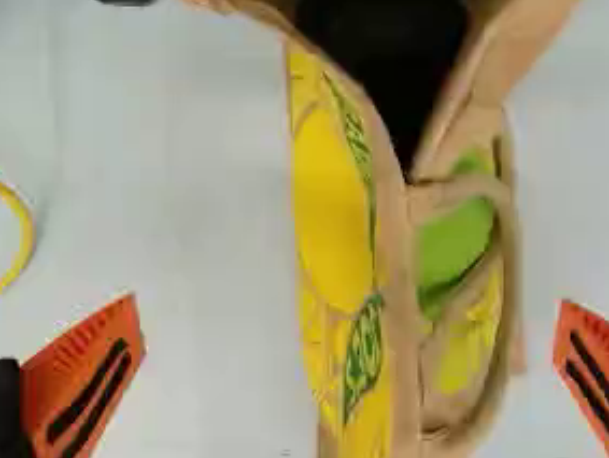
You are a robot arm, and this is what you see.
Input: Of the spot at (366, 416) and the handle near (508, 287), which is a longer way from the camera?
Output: handle near (508, 287)
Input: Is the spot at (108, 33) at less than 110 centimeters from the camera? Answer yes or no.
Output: yes
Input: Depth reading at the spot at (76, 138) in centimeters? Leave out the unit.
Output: 56.6
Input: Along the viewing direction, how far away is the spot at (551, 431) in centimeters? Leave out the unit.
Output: 54.4
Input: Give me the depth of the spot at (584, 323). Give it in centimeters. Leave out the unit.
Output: 15.7
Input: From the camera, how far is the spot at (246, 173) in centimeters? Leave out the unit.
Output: 54.3
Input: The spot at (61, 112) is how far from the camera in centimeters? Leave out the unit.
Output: 56.3
